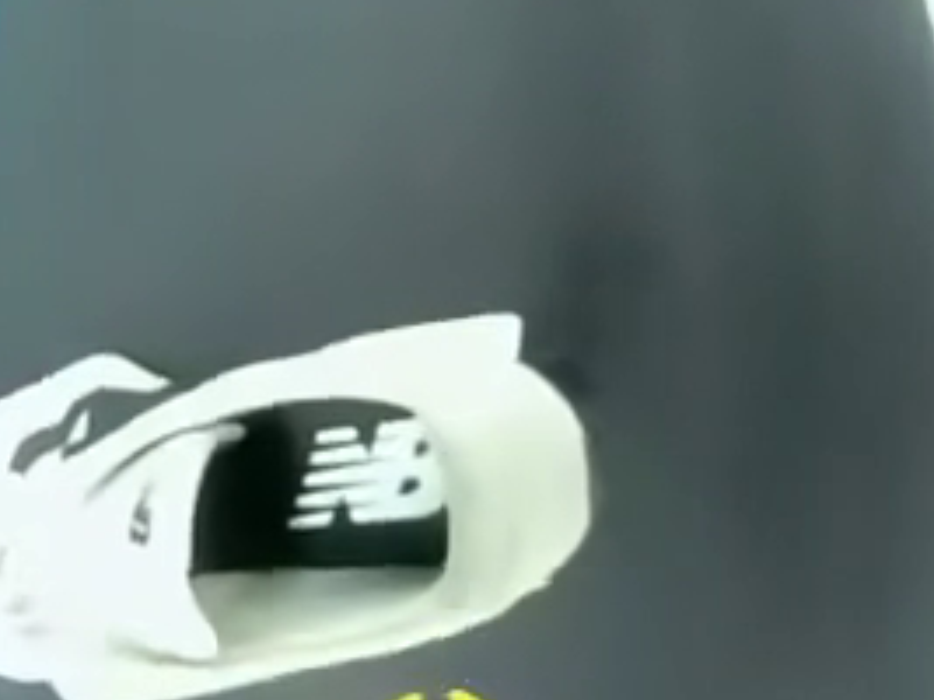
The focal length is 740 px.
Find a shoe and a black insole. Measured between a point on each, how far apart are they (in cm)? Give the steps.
Shoe: at (110, 537), depth: about 17.4 cm
Black insole: at (327, 484), depth: about 22.2 cm
Difference in the image plane: about 5.1 cm
Depth difference = 22.2 - 17.4 = 4.8 cm
Distance = sqrt(difference in the image plane^2 + depth difference^2) = sqrt(5.1^2 + 4.8^2) = 7.0 cm
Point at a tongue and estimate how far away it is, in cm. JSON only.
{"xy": [155, 617], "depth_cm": 17.1}
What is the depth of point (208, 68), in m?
0.25
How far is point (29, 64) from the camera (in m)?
0.26
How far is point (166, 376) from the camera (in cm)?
26.5
